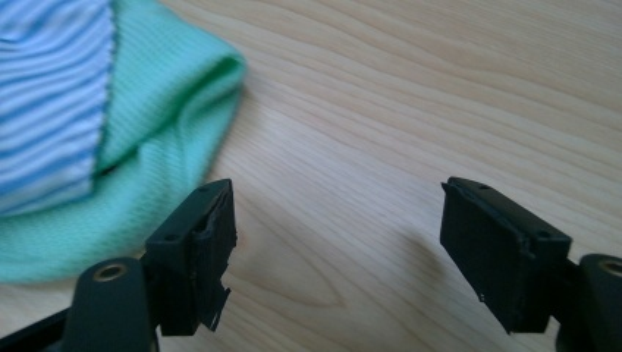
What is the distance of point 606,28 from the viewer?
160 mm

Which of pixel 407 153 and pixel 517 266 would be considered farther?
pixel 407 153

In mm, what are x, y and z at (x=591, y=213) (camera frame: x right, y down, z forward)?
(104, 14, 117)

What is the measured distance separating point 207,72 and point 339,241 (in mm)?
82

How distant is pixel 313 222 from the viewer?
118mm

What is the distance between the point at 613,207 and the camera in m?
0.117

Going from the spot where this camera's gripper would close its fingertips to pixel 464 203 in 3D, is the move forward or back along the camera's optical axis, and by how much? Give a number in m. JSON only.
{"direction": "back", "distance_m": 0.031}

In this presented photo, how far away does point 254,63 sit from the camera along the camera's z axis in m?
0.155

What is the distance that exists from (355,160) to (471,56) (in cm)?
8.3

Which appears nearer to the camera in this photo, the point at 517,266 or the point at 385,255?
the point at 517,266

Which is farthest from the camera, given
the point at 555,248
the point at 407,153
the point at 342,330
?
the point at 407,153

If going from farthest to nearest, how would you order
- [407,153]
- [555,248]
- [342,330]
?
[407,153]
[342,330]
[555,248]

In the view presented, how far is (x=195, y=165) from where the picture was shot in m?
0.124

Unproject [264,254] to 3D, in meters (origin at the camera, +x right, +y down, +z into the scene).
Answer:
(-0.016, 0.028, 0.113)

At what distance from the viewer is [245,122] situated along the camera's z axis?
13.9cm

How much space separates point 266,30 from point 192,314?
0.145 m

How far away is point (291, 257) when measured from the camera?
0.112 m

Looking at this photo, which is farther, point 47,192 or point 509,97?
point 509,97

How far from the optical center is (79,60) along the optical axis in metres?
0.134

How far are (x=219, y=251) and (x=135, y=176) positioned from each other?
60 mm

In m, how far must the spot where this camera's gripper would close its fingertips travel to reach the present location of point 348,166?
0.020

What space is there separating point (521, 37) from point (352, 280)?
14.9cm

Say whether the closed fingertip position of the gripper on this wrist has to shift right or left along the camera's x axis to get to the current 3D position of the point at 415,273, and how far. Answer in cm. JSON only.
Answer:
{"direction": "right", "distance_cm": 2.7}

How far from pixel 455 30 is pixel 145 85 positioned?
0.491ft

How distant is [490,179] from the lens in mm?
124

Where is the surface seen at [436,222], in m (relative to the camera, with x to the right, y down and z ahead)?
(0.046, 0.017, 0.117)

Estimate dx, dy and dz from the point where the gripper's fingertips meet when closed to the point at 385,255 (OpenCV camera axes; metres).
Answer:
(0.017, 0.022, -0.001)
